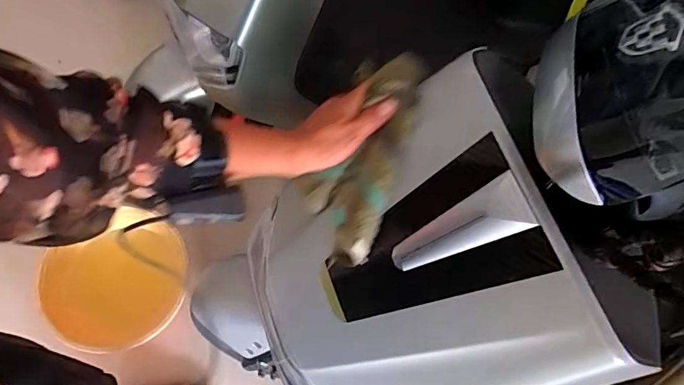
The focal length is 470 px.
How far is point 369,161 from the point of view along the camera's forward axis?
20.10 inches

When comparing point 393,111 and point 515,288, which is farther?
point 393,111

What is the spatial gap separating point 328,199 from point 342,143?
91 millimetres

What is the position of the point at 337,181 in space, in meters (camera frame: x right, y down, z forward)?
(-0.006, -0.013, 0.539)

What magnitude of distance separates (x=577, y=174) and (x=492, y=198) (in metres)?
0.097

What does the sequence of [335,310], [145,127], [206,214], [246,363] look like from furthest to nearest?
[246,363]
[335,310]
[206,214]
[145,127]

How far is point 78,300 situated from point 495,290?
1.097m

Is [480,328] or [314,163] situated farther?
[314,163]

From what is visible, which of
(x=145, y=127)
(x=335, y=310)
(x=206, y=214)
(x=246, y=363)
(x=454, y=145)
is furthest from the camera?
(x=246, y=363)

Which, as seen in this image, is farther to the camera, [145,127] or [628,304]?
[628,304]

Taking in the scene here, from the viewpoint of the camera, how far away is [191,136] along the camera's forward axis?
1.330 feet

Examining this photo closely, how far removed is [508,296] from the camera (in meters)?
0.424

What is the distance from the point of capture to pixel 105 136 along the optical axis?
348 mm

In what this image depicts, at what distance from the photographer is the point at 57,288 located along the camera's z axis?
1.151 m

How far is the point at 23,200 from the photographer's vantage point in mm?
306

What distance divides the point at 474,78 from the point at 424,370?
0.295 metres

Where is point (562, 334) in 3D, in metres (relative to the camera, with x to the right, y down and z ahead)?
(0.179, 0.116, 0.393)

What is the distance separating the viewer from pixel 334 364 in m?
0.561

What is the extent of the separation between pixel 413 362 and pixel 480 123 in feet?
0.814

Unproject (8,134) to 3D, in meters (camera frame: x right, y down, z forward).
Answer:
(-0.193, -0.033, 0.262)

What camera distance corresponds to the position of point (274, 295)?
652 mm

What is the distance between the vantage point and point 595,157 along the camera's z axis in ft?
1.126

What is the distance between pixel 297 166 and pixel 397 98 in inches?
4.97
